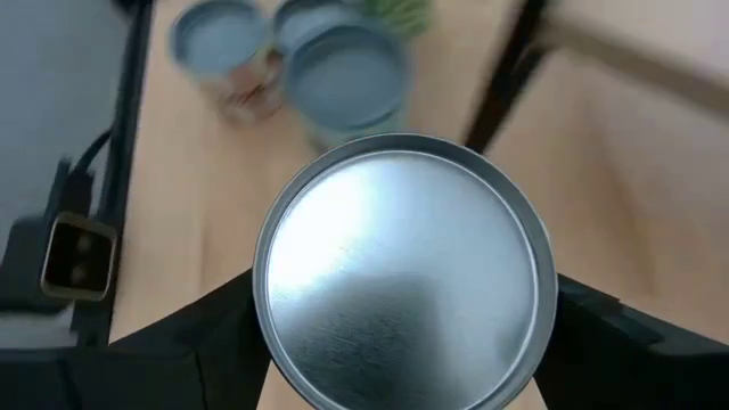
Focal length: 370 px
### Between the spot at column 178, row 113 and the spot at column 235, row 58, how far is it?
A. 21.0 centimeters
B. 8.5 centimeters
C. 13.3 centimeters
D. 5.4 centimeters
B

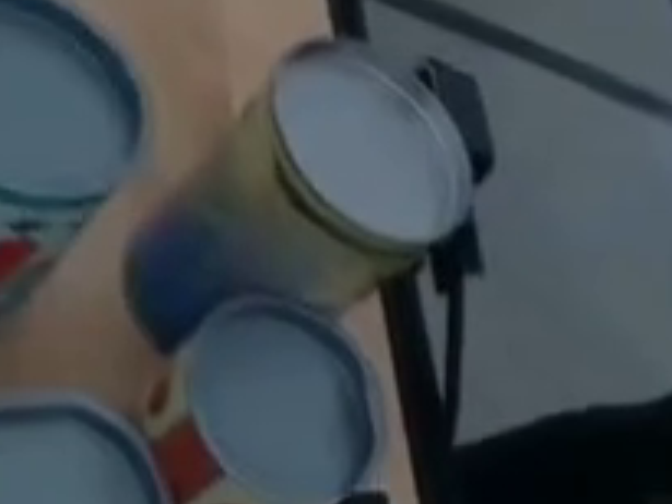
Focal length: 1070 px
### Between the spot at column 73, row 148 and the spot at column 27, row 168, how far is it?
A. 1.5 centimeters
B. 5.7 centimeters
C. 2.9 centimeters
A

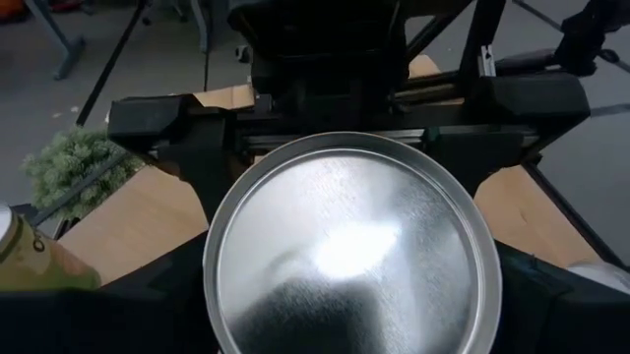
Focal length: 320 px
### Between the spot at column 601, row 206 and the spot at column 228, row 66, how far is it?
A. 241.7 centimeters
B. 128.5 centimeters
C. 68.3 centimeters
A

